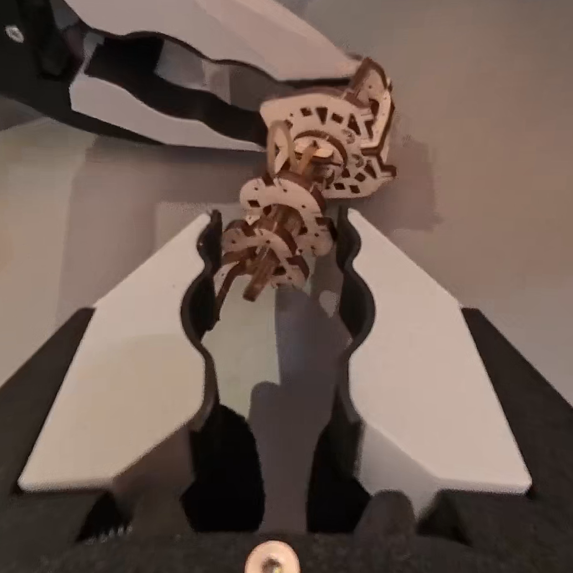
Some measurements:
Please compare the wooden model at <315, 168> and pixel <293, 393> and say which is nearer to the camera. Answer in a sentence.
The nearer to the camera, of the wooden model at <315, 168> and pixel <293, 393>, is the wooden model at <315, 168>.
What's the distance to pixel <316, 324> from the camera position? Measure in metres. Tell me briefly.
The camera is separated from pixel <316, 324> by 0.170 metres.
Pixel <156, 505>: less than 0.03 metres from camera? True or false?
False.
